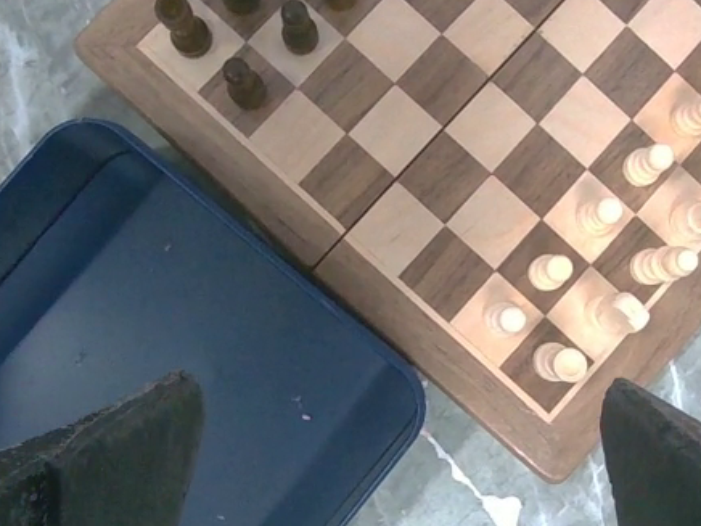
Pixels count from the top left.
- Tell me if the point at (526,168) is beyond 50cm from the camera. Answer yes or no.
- No.
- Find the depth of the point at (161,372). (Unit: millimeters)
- 327mm.
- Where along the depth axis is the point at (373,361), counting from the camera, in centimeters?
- 32.0cm.
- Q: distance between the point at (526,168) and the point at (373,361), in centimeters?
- 11.1cm.
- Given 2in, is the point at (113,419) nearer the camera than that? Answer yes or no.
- No.
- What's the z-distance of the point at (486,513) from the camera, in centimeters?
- 31.5cm.
